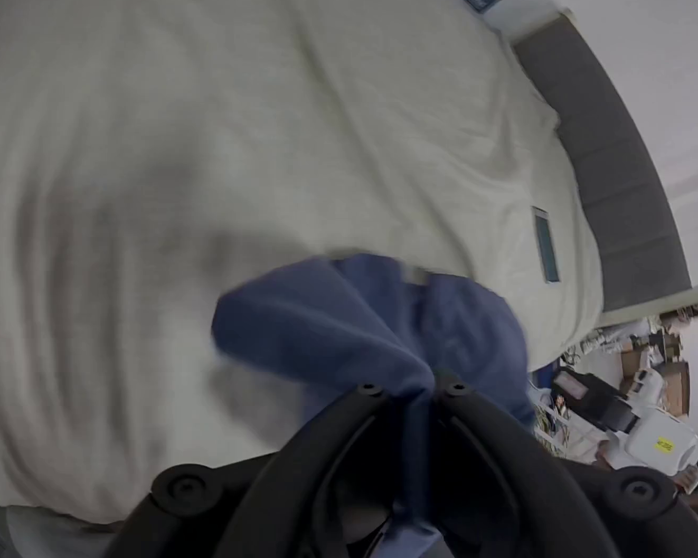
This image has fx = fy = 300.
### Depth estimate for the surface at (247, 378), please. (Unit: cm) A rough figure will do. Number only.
19

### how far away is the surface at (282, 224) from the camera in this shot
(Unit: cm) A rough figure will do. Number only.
23

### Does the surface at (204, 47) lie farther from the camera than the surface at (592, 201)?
no

